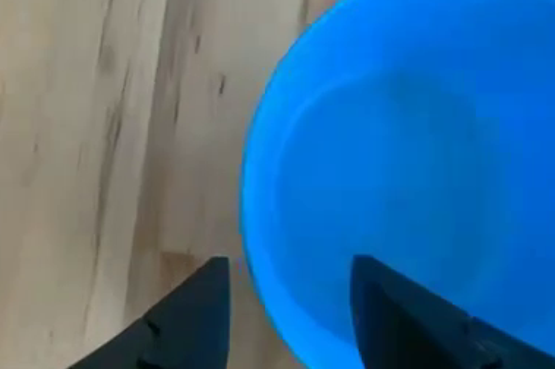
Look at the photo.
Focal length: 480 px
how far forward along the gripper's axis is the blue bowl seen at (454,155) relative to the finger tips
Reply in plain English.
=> The blue bowl lies ahead of the gripper tips, along the gripper axis, by 63 mm.
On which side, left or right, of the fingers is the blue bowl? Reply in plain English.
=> Horizontally, the blue bowl is offset from the gripper to the right.
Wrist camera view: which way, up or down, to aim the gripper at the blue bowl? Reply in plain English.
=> In the wrist camera image, pointing straight at the blue bowl requires the gripper to move up.
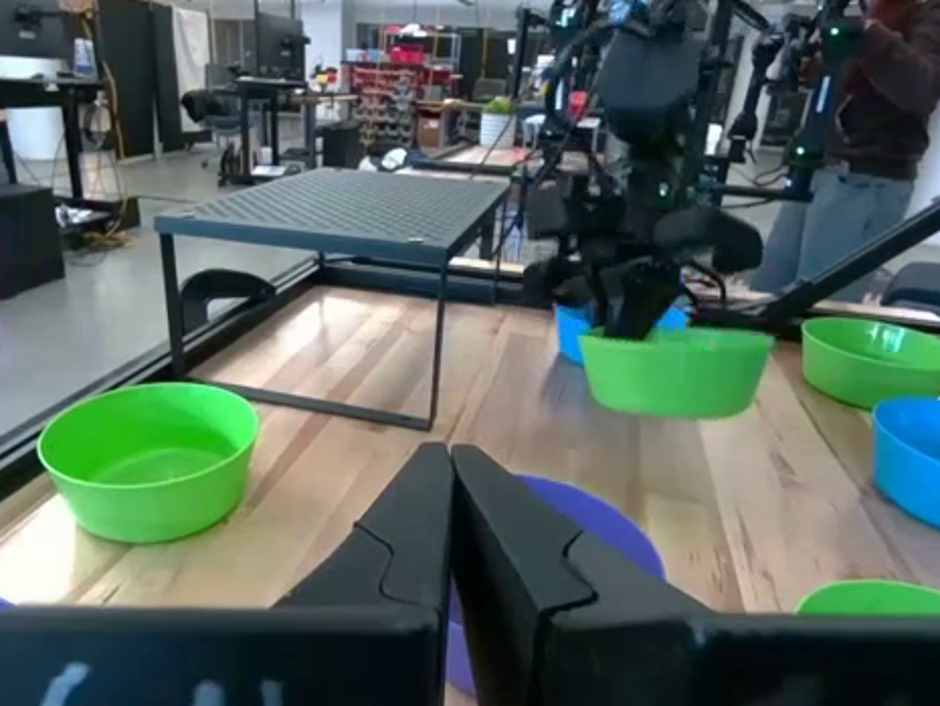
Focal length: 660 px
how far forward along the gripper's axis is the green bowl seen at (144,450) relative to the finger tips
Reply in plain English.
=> The green bowl seen at (144,450) lies ahead of the gripper tips, along the gripper axis, by 278 mm.
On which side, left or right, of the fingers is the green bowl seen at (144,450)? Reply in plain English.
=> Horizontally, the green bowl seen at (144,450) is offset from the gripper to the left.
